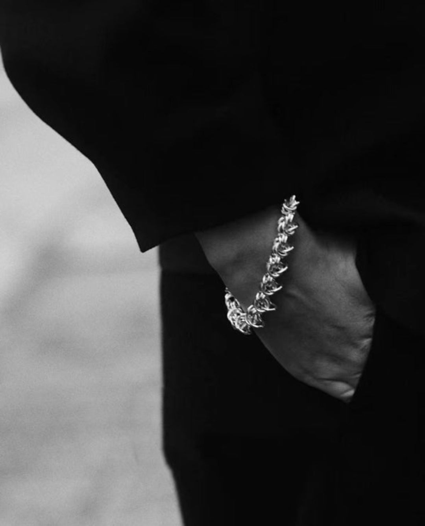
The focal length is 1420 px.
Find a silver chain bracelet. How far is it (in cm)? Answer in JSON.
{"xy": [268, 278], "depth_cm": 79.9}
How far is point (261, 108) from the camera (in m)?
0.775
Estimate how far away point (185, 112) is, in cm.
77.0
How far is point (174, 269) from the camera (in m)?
0.896
